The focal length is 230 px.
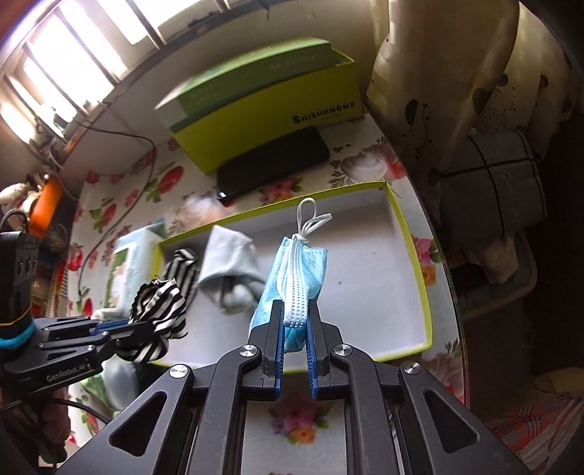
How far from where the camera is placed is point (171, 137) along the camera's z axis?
442 millimetres

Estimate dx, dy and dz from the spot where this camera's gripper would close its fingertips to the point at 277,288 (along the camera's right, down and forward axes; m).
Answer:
(-0.009, -0.013, 0.002)

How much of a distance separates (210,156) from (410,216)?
0.291m

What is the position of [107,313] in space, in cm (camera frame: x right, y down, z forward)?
(-23.1, 8.2, 20.4)

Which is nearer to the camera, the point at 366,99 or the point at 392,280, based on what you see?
the point at 392,280

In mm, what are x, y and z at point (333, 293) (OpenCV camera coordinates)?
(38, 41, 199)

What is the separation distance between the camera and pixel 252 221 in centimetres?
24.0

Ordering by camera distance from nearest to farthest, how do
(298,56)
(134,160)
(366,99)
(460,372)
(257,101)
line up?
(460,372) < (298,56) < (257,101) < (366,99) < (134,160)

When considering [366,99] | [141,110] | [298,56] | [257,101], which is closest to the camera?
[298,56]

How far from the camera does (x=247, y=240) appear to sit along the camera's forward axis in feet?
0.626

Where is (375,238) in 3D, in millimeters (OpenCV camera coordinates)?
(82, -9, 207)

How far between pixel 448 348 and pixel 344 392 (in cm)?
14.9

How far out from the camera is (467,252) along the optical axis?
1.317 feet

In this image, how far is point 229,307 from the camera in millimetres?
179

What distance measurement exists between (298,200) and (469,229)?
0.390 m

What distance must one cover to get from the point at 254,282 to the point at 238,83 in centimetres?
23.9

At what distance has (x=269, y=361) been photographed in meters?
0.073

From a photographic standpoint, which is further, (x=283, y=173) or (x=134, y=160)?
(x=134, y=160)

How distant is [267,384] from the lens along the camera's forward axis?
0.063 meters

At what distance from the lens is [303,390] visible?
0.174 metres

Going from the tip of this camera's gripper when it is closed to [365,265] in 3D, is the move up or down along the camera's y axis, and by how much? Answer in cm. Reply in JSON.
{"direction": "up", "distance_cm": 2.0}

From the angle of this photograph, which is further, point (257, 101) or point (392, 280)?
point (257, 101)

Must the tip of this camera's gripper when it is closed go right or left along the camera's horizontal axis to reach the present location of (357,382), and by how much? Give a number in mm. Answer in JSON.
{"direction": "right", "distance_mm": 19}

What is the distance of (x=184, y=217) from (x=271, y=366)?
303mm

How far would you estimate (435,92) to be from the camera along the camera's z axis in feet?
0.701

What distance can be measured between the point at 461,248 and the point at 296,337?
46.1 cm

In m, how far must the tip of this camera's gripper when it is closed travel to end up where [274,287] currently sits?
0.018
